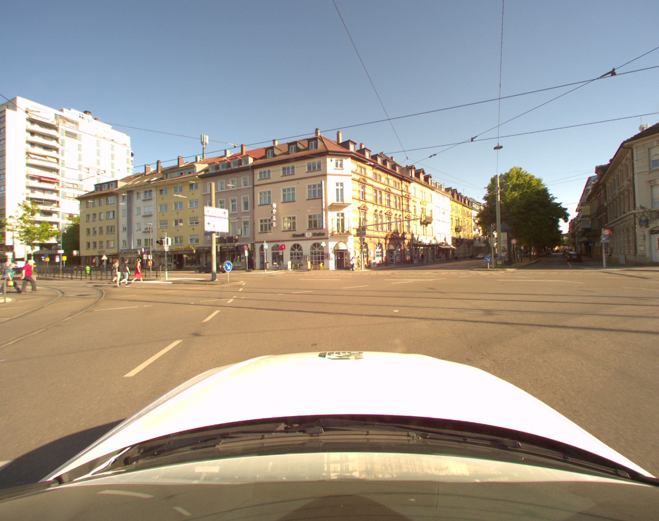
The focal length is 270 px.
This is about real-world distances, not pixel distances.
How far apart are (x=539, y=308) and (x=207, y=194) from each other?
43591 mm

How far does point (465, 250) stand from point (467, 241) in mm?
3261

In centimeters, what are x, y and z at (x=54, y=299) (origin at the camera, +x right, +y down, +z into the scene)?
(-1167, 161, 1205)

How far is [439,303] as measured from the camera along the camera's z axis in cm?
788

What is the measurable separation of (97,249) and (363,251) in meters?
53.4

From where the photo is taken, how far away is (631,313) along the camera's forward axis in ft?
19.7

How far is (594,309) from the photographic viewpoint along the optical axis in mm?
6502

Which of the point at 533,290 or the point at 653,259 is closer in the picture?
the point at 533,290

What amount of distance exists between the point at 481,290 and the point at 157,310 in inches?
434

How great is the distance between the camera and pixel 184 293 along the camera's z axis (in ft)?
40.5

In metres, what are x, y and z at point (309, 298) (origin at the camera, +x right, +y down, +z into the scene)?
(-0.70, 1.30, 9.70)

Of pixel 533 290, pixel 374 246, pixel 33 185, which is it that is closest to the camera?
pixel 533 290

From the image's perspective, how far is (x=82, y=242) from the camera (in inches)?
2206

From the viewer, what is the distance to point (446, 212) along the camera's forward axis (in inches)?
2367

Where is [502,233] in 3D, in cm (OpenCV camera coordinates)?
(2113, -326, 3256)

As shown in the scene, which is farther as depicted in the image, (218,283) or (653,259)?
(653,259)

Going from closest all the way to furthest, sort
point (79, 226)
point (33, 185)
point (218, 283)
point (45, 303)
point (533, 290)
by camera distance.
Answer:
point (533, 290)
point (45, 303)
point (218, 283)
point (79, 226)
point (33, 185)

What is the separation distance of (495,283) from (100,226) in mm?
66319

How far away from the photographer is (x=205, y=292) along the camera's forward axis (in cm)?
1261

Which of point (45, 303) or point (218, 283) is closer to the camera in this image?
point (45, 303)

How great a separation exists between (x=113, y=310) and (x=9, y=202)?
90605mm

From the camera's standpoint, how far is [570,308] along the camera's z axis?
6.62 m

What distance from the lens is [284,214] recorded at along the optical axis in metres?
36.3
